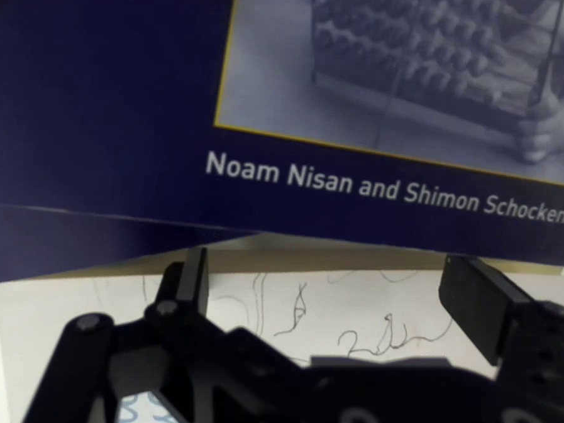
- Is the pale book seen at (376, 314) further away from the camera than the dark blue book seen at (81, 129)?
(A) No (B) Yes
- B
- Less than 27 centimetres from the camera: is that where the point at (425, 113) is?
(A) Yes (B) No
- A
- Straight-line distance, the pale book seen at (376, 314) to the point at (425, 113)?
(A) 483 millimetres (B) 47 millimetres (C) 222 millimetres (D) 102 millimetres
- D
